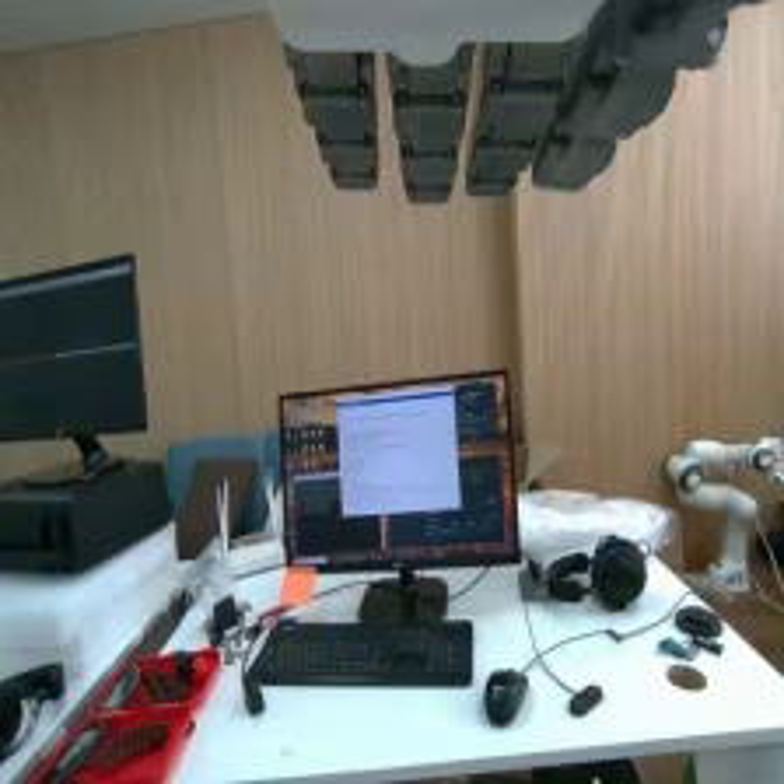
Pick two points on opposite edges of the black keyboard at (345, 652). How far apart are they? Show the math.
Actual size ≈ 43.0 cm
Edges: (260, 652), (470, 652)
Apparent size = 470 - 260 = 210 px
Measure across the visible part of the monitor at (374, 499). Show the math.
Actual size ≈ 52.4 cm
Edges: (286, 505), (513, 490)
Apparent size = √((513 - 286)² + (505 - 490)²) = 227 px
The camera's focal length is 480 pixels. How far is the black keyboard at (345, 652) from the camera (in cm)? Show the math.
Depth = focal length × actual size / apparent size = 480 × 43.0 / 210 = 98.3 cm
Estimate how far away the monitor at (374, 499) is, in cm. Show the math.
Depth = focal length × actual size / apparent size = 480 × 52.4 / 227 = 110.8 cm
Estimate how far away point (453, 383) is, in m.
1.074
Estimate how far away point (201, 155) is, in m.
2.701
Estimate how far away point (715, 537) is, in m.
2.655
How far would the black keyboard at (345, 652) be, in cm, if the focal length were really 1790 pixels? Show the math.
Depth = focal length × actual size / apparent size = 1790 × 43.0 / 210 = 366.5 cm
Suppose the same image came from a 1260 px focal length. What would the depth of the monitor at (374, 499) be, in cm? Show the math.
Depth = focal length × actual size / apparent size = 1260 × 52.4 / 227 = 290.9 cm
